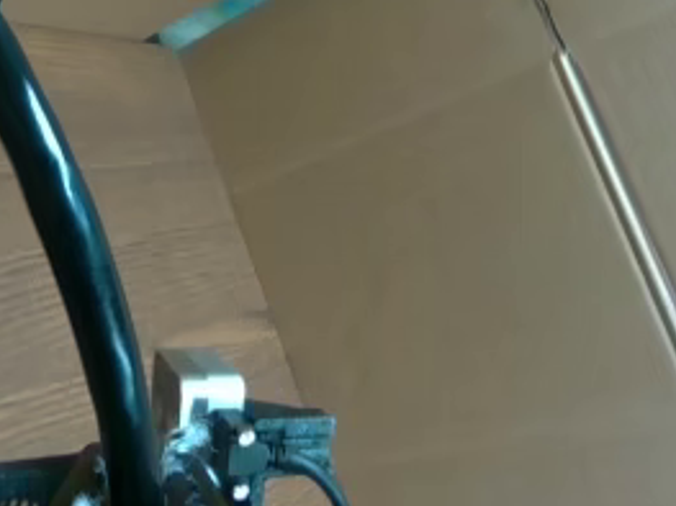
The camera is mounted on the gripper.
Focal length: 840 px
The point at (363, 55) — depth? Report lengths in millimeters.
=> Roughly 1031 mm
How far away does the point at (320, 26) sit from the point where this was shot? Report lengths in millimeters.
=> Roughly 1046 mm
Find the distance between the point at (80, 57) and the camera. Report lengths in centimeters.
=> Roughly 93.5 cm
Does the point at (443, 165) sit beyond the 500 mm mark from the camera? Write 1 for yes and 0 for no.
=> 1
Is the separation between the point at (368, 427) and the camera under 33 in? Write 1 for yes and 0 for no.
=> 0
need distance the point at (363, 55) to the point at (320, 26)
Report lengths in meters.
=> Roughly 0.068 m
